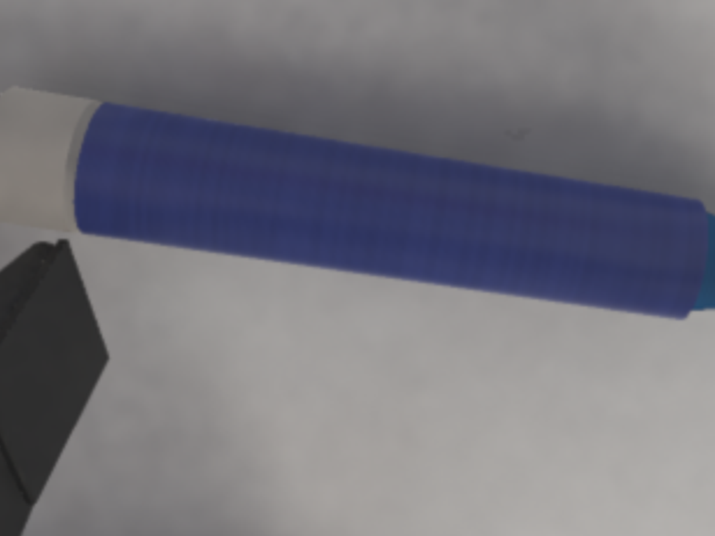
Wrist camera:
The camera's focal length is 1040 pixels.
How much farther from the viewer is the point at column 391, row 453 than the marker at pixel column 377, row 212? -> 36 mm
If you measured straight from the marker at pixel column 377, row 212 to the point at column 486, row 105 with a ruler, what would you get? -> 17 mm
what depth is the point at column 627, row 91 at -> 108 mm
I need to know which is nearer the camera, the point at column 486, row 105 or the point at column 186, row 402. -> the point at column 486, row 105
